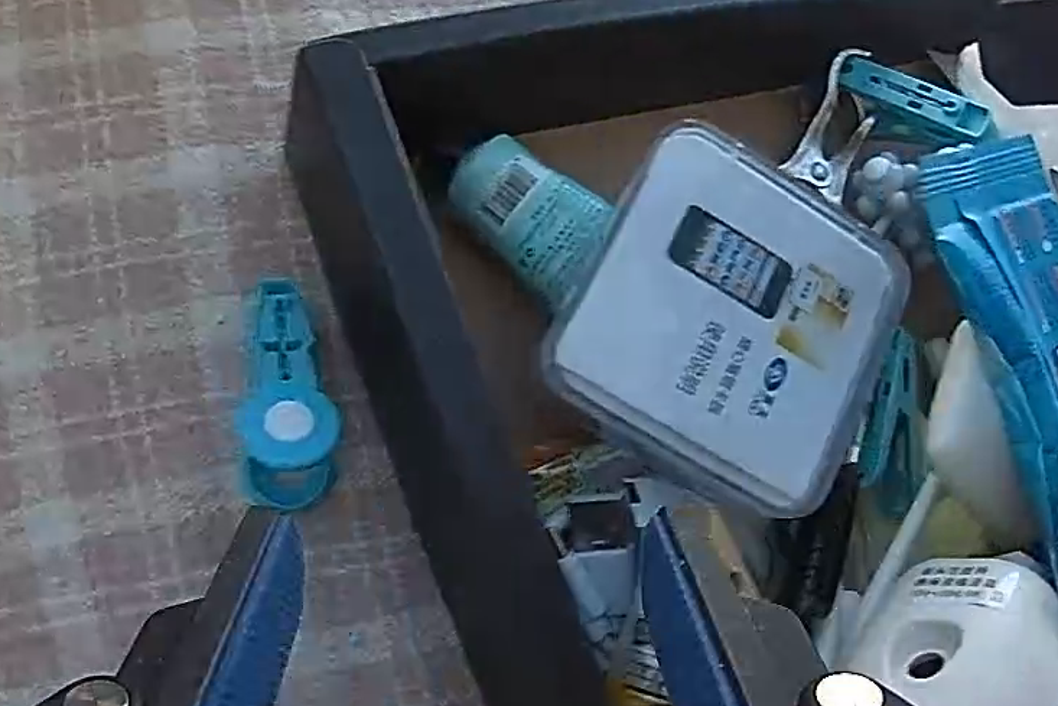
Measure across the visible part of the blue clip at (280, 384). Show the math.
Actual size ≈ 5.0 cm
Opposite edges: (260, 282), (304, 507)
Size in the image = √((304 − 260)² + (507 − 282)²) = 229 px
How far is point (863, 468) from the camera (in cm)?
19.4
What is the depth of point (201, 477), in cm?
19.0
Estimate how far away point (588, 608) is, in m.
0.168
